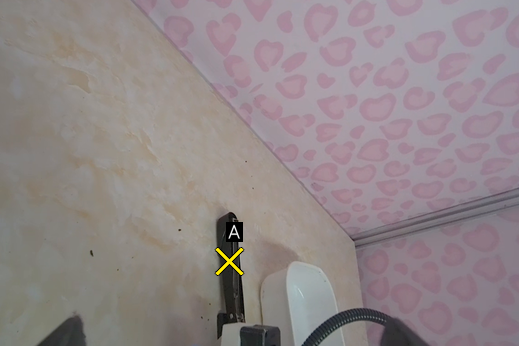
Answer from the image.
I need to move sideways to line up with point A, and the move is 0.5cm right.
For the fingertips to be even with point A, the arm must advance 28.6cm.
